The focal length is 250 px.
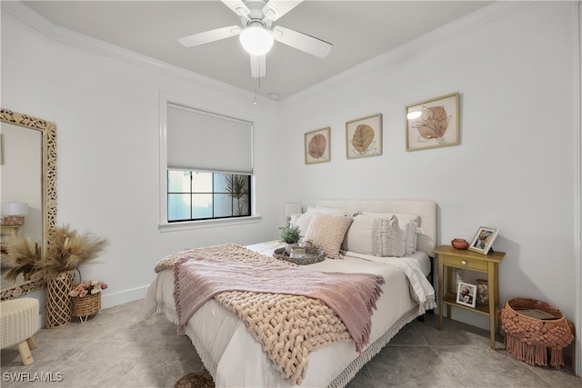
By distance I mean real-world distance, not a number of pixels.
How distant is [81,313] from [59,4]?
2.66m

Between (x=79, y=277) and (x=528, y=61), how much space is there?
442 cm

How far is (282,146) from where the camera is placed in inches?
166

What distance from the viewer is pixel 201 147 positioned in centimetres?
343

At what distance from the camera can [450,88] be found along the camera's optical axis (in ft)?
7.75

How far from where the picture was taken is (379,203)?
2.82 metres

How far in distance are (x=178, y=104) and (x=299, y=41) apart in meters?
1.96

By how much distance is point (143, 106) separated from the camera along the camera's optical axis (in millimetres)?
2865

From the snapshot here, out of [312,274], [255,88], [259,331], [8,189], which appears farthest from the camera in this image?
[255,88]

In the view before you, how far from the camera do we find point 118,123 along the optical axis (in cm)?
270

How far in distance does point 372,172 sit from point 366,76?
1.16 meters

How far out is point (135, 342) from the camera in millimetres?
2004

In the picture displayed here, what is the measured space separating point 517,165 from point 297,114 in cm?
279

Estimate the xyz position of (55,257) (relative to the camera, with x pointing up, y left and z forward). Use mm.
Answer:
(-571, 2108, 2227)

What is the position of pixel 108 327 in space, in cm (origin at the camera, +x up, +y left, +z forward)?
(-120, 163, 222)

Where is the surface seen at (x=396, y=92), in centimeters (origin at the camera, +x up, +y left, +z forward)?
(113, -117, 276)

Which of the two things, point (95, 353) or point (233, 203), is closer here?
point (95, 353)

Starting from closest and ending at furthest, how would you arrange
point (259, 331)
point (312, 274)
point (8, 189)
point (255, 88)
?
point (259, 331), point (312, 274), point (8, 189), point (255, 88)

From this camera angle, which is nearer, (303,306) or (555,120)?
(303,306)

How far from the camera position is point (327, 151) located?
347 cm

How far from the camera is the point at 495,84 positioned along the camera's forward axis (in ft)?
6.93

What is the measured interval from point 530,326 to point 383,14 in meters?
2.62

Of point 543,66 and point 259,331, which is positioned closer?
point 259,331
